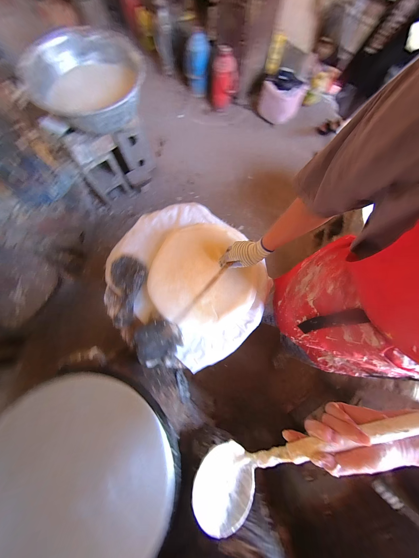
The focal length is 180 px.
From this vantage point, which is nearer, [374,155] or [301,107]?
[374,155]

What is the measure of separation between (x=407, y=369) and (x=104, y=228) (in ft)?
5.09

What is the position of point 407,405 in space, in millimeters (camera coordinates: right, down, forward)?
(743, 475, 685)

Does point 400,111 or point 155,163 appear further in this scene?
point 155,163

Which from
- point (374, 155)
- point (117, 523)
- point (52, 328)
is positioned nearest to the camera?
point (374, 155)

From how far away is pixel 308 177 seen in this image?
293 millimetres

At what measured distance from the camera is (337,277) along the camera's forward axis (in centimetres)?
37.8

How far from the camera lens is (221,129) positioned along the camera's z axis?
1.60 m

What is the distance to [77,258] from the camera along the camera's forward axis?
3.953ft

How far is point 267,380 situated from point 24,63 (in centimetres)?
197.5

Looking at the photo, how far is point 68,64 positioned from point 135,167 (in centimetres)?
50.9

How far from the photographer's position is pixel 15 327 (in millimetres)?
1030

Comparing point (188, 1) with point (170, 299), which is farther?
point (188, 1)

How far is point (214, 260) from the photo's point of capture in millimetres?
647

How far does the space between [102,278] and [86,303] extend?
0.20m

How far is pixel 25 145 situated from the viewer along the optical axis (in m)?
0.75

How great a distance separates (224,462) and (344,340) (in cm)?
33.4

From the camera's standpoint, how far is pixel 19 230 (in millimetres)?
968

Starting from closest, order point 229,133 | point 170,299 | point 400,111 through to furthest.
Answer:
point 400,111, point 170,299, point 229,133

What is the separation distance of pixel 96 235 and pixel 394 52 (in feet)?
6.87

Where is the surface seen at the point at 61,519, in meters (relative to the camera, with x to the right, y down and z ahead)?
(-0.269, 0.438, 0.332)

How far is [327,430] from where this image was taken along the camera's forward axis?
0.24 meters

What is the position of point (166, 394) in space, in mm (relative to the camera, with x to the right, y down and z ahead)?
(-125, 336, 531)
